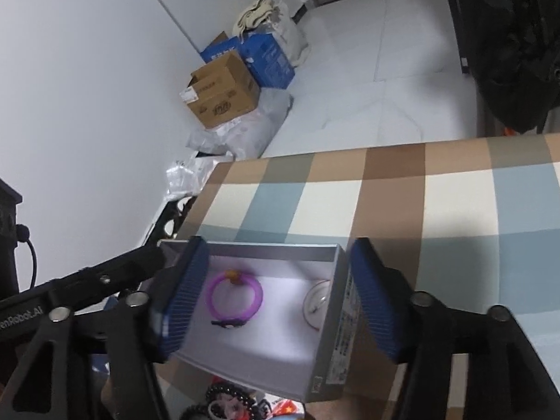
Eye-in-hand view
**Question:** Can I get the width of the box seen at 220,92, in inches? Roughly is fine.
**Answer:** 11 inches

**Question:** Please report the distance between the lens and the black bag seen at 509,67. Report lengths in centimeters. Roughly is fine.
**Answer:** 27 centimeters

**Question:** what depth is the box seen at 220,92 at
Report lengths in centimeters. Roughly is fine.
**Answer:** 108 centimeters

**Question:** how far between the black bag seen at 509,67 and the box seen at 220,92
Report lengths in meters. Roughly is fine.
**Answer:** 0.99 meters

